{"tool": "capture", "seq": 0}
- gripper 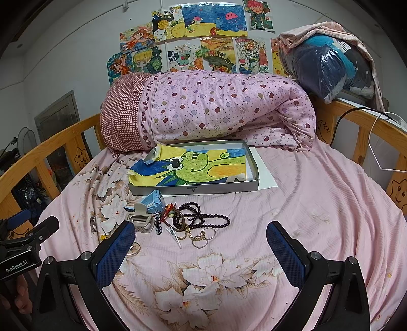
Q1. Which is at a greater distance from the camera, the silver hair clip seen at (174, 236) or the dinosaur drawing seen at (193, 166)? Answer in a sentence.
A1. Between the silver hair clip seen at (174, 236) and the dinosaur drawing seen at (193, 166), the greater distance from the camera belongs to the dinosaur drawing.

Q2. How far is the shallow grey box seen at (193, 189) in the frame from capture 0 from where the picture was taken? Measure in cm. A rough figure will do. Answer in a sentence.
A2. From where the picture was taken, the shallow grey box seen at (193, 189) in the frame from capture 0 is about 38 cm away.

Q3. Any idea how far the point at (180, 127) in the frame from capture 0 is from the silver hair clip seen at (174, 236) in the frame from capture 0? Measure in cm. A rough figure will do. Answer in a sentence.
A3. The vector from the point at (180, 127) in the frame from capture 0 to the silver hair clip seen at (174, 236) in the frame from capture 0 has a length of 38 cm.

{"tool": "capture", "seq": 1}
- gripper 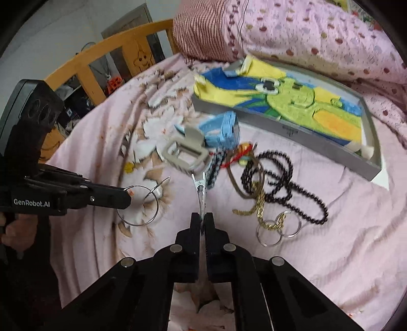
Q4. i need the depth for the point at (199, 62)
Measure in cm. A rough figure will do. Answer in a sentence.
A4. In camera coordinates, the point at (199, 62) has a depth of 44 cm.

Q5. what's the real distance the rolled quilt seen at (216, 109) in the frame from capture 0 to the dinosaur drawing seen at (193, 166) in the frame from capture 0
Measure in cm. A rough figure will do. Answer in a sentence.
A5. Measured in 3D, the distance from the rolled quilt seen at (216, 109) in the frame from capture 0 to the dinosaur drawing seen at (193, 166) in the frame from capture 0 is 20 cm.

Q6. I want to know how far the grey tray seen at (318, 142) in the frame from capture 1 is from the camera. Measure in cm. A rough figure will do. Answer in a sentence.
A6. Measured from the camera, the grey tray seen at (318, 142) in the frame from capture 1 is 16 cm away.

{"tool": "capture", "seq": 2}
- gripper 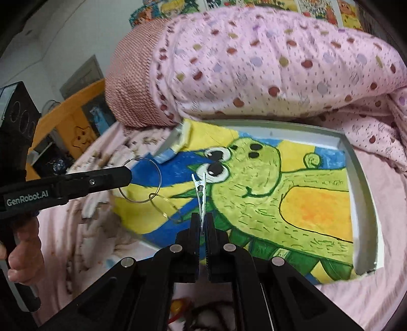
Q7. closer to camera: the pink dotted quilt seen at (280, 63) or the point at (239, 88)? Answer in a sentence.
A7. Measured from the camera, the closer of the pink dotted quilt seen at (280, 63) and the point at (239, 88) is the pink dotted quilt seen at (280, 63).

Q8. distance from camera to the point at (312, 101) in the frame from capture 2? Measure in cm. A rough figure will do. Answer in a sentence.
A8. The point at (312, 101) in the frame from capture 2 appears at a camera distance of 18 cm.

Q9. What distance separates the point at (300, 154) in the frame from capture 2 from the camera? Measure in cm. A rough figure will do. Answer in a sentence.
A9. Looking through the camera, the point at (300, 154) in the frame from capture 2 is about 23 cm away.

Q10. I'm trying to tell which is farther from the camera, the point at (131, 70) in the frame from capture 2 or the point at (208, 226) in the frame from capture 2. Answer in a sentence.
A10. Of the point at (131, 70) in the frame from capture 2 and the point at (208, 226) in the frame from capture 2, the camera is farther from the point at (131, 70) in the frame from capture 2.

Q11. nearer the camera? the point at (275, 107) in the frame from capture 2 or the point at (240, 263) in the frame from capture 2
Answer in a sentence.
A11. Checking the point at (275, 107) in the frame from capture 2 against the point at (240, 263) in the frame from capture 2, the one with less depth is the point at (240, 263) in the frame from capture 2.

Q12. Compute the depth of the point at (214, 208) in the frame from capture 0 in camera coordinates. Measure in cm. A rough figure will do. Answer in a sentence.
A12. The camera is separated from the point at (214, 208) in the frame from capture 0 by 34 cm.

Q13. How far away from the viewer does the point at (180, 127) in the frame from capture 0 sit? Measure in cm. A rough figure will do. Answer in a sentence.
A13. The estimated depth of the point at (180, 127) in the frame from capture 0 from the camera is 54 cm.

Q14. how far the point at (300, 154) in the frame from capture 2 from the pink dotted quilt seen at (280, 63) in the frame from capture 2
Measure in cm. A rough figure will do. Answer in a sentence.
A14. The distance separating the point at (300, 154) in the frame from capture 2 and the pink dotted quilt seen at (280, 63) in the frame from capture 2 is roughly 15 cm.

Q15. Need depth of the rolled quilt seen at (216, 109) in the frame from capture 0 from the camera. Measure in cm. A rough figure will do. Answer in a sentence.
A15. The rolled quilt seen at (216, 109) in the frame from capture 0 appears at a camera distance of 49 cm.

